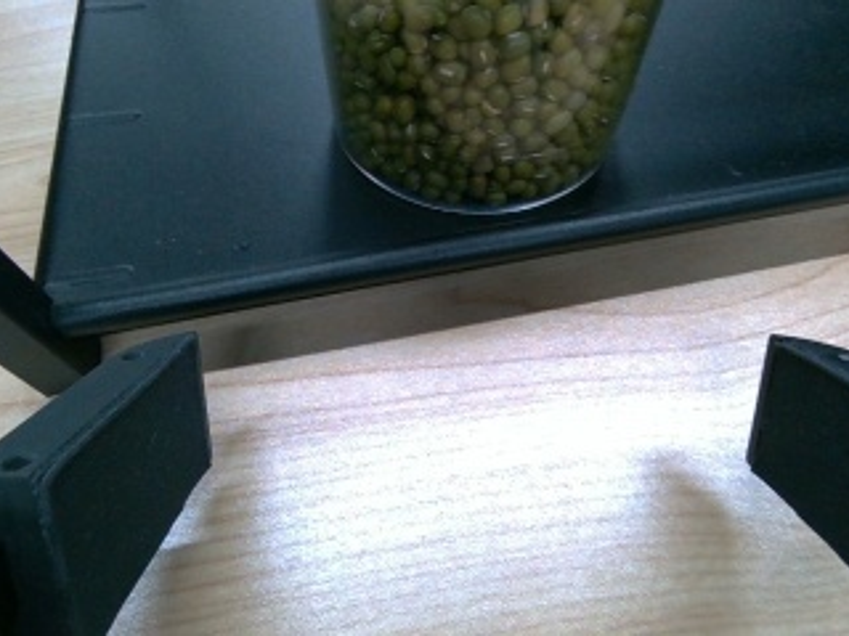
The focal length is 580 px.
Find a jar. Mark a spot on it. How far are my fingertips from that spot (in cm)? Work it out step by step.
Where the fingertips would meet: pixel (473, 356), depth ≈ 11.4 cm
Jar: pixel (481, 86), depth ≈ 9.6 cm
Forward = object depth - fingertip depth = 9.6 - 11.4 = -1.8 cm
Right of the fingertips ≈ 0.0 cm
Down from the fingertips ≈ -4.6 cm
Total distance = sqrt(forward^2 + right^2 + down^2) = sqrt((-1.8)^2 + 0.0^2 + (-4.6)^2) = 4.9 cm
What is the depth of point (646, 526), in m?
0.099
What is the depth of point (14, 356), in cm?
9.6
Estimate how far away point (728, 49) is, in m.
0.152
